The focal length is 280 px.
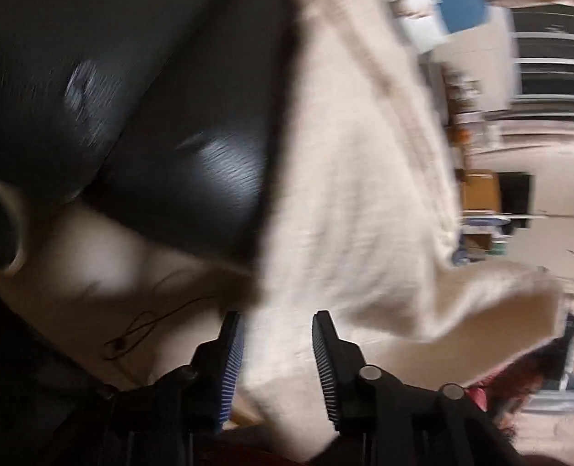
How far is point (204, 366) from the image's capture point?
0.078 metres

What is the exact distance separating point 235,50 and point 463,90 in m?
1.614

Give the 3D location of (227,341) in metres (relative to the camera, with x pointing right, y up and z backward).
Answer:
(-0.021, -0.039, -0.094)

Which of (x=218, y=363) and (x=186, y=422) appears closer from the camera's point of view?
(x=186, y=422)

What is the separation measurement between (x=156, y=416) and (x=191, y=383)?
16 mm

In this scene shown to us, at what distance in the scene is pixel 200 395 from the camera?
0.216 ft

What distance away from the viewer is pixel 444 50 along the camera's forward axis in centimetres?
110.9

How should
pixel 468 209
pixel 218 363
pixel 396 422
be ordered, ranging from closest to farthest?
pixel 396 422
pixel 218 363
pixel 468 209

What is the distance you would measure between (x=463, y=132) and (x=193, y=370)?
1.694 meters

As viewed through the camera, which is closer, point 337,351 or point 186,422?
point 186,422

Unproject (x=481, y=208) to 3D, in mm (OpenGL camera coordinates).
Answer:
(1620, 222, -1942)

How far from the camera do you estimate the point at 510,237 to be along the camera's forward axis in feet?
7.298

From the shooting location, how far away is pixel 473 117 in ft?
3.895

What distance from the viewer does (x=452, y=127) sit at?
3.755 feet

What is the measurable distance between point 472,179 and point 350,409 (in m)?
2.614

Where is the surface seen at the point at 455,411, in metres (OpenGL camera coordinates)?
(0.046, -0.047, -0.054)

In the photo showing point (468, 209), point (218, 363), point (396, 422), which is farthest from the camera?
point (468, 209)

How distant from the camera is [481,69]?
1.120m

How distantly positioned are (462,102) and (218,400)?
67.23 inches

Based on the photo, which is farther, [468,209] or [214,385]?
[468,209]

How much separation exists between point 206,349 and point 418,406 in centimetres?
7.1

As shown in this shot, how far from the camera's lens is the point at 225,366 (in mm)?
79

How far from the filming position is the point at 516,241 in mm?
2199
